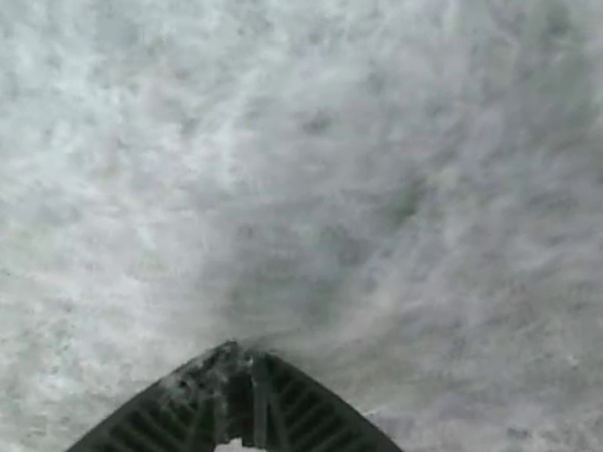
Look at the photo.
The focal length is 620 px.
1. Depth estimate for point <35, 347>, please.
Somewhere near 11.6 cm.
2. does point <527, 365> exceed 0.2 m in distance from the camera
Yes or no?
No.
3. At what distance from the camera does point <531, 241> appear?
Its depth is about 11.3 cm.
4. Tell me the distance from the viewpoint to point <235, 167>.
About 10.9 cm.
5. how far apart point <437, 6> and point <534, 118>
The distance is about 2.5 cm.
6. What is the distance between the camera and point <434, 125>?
Roughly 10.8 cm.
